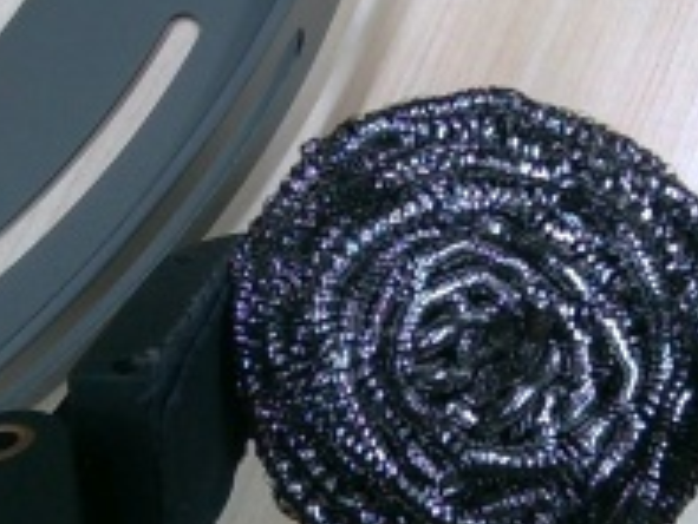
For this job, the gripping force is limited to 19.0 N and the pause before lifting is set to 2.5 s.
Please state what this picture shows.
The picture shows a close view of a round, shiny metallic scourer beside dark gripper parts, above a pale surface with a wood-like grain.
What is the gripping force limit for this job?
19.0 N
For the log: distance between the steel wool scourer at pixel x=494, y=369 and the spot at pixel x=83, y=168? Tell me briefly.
~13.1 cm
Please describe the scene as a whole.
A coiled, glittering metal scourer fills much of the right side of the view, and a black, block-like part of the gripper is next to it. A dark grey, curved piece with a long slot occupies the upper left. The background is a pale, wood-like surface with a faint grain.
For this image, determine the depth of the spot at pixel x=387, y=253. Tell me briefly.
Maybe 8.0 cm.
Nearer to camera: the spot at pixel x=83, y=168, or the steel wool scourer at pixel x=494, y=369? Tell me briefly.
The steel wool scourer at pixel x=494, y=369 is in front.
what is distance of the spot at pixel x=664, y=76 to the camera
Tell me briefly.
The depth is 17.9 cm.
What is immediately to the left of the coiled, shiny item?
A black, block-like gripper part is immediately to its left.
